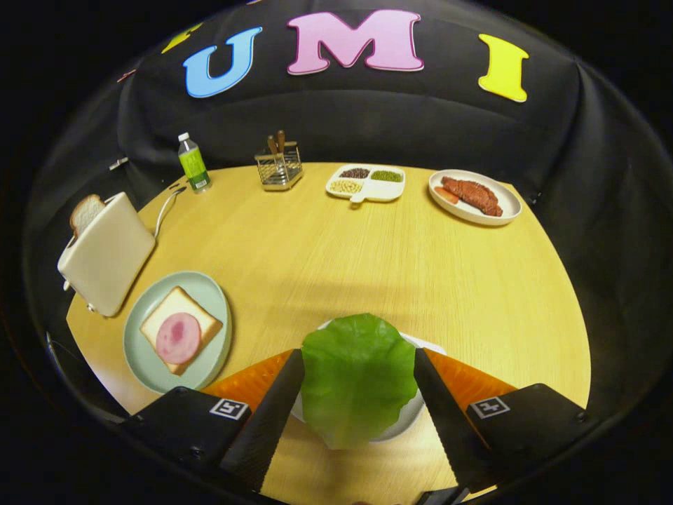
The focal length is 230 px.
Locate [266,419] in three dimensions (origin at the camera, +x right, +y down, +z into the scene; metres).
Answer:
(-0.033, 0.079, 0.068)

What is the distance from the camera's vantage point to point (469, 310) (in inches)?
9.27

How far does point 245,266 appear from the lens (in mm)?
335

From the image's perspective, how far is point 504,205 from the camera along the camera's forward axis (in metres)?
0.38

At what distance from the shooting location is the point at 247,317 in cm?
26.6

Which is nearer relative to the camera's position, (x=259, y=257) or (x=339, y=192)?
(x=259, y=257)

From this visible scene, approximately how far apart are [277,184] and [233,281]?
0.28 metres

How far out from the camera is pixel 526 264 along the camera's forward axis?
0.888 ft

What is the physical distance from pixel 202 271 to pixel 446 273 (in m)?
0.37

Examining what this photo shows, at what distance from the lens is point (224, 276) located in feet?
1.06

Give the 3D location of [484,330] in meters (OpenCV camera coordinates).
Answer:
(0.168, 0.103, 0.211)

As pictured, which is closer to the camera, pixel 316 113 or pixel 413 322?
pixel 413 322

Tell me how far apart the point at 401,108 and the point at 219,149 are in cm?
61.8

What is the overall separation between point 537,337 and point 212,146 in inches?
40.47

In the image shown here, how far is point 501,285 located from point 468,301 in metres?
0.07

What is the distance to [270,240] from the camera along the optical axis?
375 mm

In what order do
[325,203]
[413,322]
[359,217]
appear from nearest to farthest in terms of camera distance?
[413,322]
[359,217]
[325,203]

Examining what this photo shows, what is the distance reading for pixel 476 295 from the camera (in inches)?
9.81

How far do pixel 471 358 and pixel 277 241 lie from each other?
335 millimetres

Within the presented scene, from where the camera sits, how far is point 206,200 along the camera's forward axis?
53.1cm

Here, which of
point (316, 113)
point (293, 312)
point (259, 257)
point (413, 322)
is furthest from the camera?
point (316, 113)

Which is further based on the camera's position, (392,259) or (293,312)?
(392,259)

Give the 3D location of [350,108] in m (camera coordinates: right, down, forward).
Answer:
(0.024, -0.448, 0.506)
